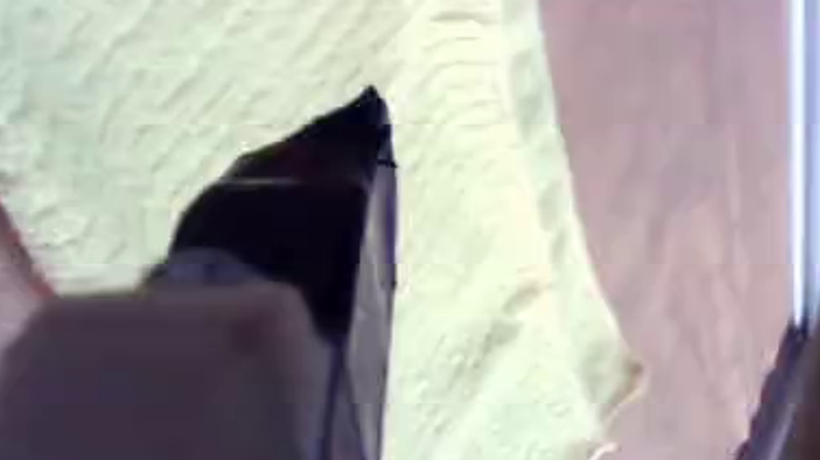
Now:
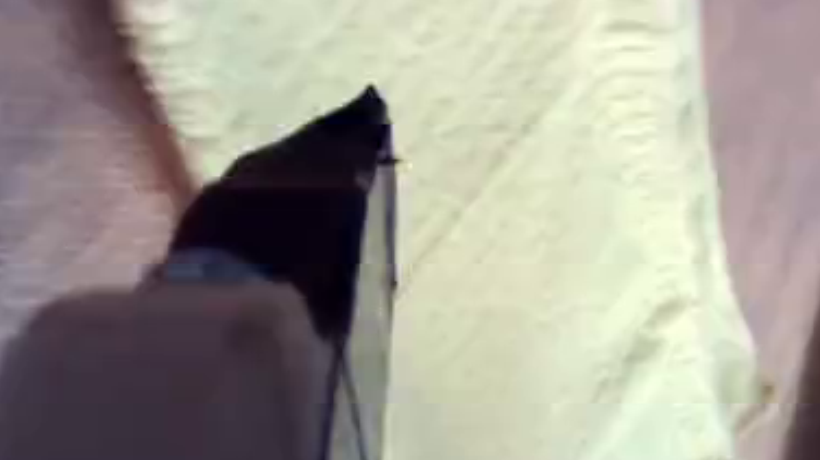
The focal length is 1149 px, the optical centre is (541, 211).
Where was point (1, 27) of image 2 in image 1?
out of view
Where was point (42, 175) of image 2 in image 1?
out of view
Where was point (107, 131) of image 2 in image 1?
out of view
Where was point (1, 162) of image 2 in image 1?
out of view
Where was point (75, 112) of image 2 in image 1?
out of view
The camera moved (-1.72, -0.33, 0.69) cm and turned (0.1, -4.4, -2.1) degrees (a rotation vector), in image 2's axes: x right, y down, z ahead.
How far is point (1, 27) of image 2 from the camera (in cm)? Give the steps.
Same point in image 1: out of view, so can't triangulate
Depth ≈ 13.4 cm
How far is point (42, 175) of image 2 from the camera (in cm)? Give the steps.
Same point in image 1: out of view, so can't triangulate
Depth ≈ 14.4 cm
